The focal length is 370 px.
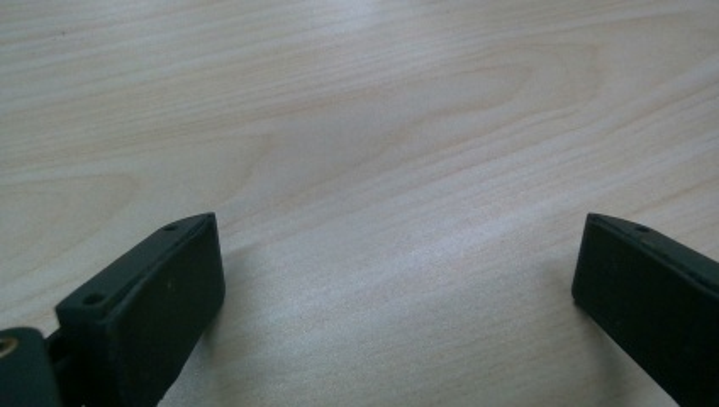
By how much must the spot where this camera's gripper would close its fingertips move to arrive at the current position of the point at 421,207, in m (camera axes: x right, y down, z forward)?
(0.009, -0.006, -0.002)

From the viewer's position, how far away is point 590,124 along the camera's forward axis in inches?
4.89

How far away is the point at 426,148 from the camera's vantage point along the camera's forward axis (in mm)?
120

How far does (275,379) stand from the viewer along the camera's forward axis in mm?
90

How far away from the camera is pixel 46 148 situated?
0.120 m

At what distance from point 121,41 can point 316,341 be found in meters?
0.137

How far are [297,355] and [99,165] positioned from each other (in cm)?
8.8

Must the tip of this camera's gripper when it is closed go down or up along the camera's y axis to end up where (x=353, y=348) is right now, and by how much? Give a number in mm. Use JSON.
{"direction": "down", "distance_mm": 29}

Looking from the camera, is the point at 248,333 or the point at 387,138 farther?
the point at 387,138

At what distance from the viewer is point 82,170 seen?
0.116m

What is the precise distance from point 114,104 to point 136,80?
0.48 inches

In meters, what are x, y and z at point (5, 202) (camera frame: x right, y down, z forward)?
(-0.107, 0.000, 0.111)

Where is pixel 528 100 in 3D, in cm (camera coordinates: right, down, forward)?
(5.9, -3.6, 12.9)

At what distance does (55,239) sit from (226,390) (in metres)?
0.068

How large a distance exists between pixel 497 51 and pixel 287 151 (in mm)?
89

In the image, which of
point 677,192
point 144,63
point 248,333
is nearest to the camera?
point 248,333

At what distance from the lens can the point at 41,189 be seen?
0.372 ft

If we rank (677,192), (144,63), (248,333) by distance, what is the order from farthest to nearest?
(144,63) > (677,192) > (248,333)

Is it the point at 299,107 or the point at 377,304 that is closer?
the point at 377,304

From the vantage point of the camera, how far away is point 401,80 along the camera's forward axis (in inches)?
5.23

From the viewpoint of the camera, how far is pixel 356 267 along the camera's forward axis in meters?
0.103

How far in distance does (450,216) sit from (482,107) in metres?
0.044

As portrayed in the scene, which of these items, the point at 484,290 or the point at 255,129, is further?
the point at 255,129

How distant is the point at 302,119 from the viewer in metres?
0.126

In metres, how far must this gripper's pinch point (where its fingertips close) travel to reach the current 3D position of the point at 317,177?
0.028

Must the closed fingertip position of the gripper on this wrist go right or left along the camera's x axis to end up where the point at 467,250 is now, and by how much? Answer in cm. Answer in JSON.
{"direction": "right", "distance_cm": 2.1}

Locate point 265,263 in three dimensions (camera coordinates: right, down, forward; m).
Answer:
(-0.026, 0.017, 0.103)
